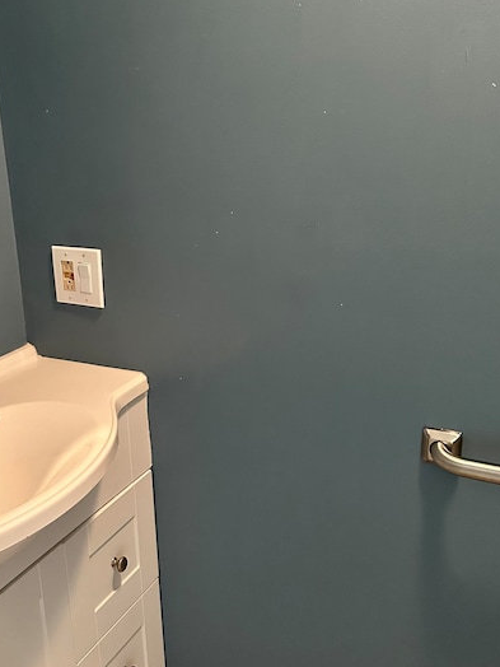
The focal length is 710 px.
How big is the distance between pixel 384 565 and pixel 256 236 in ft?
2.14

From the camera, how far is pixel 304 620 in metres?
1.47

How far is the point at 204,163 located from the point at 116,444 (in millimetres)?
544

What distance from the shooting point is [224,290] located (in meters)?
1.33

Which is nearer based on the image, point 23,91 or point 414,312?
point 414,312

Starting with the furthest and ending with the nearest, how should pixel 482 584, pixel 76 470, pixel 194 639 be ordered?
pixel 194 639 > pixel 482 584 > pixel 76 470

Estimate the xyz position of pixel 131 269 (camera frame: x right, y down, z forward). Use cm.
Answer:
(-24, -13, 141)

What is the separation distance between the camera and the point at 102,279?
145cm

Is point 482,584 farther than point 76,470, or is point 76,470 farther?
point 482,584

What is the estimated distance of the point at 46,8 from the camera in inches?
52.4

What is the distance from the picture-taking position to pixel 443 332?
118 cm

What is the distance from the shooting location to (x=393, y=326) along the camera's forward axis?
1212 mm

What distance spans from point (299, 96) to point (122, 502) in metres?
0.84

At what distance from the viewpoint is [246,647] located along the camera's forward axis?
5.11 feet

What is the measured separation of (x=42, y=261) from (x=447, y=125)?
0.87 meters

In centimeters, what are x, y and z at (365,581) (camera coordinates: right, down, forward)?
(22, 46, 138)

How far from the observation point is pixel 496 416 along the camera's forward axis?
1.18 m

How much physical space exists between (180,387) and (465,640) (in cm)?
69

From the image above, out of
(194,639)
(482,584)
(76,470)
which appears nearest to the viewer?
(76,470)

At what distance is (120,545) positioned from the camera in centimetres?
144

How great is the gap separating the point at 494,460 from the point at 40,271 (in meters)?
0.97

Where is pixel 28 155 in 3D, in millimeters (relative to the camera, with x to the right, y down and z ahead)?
(-463, -372, 1445)

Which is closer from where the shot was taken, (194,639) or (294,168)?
(294,168)
